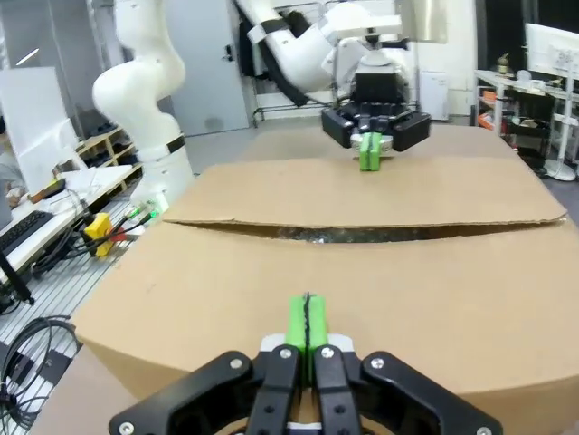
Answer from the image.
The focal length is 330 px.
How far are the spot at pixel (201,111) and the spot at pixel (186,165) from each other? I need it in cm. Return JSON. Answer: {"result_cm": 348.3}
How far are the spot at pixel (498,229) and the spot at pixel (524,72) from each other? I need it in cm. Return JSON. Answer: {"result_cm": 276.1}
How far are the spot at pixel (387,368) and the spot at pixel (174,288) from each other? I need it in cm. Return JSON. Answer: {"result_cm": 14.0}
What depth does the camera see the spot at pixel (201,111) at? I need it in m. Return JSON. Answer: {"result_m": 3.838}
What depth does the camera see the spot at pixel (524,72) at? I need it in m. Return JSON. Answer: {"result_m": 1.928}
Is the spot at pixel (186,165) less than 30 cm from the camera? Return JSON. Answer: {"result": false}
